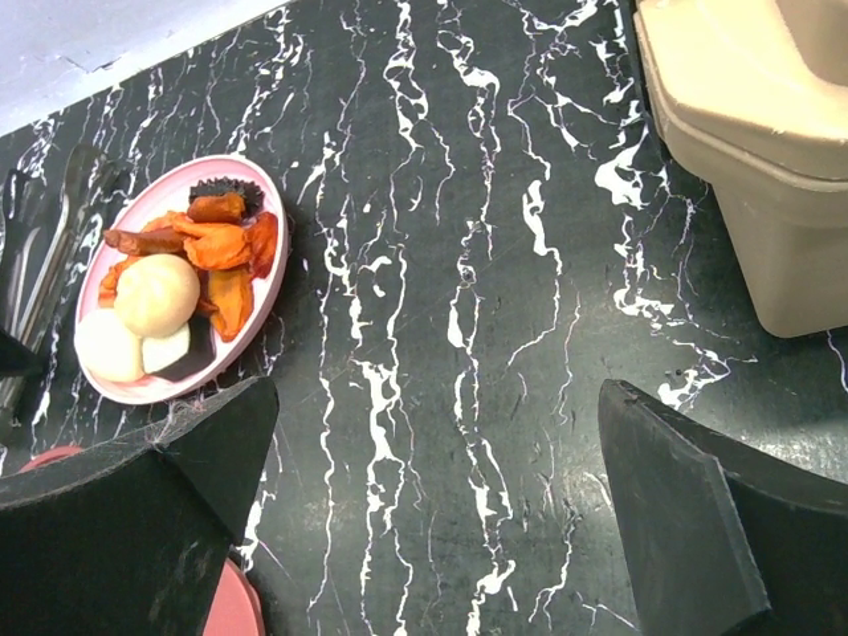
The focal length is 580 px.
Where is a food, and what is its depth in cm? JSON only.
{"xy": [158, 284], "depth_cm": 37.7}
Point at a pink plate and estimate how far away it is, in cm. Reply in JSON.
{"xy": [162, 198], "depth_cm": 47.0}
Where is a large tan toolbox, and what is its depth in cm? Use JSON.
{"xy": [846, 129], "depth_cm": 10.7}
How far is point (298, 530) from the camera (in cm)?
33.8
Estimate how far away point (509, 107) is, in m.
0.387
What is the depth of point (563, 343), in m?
0.315
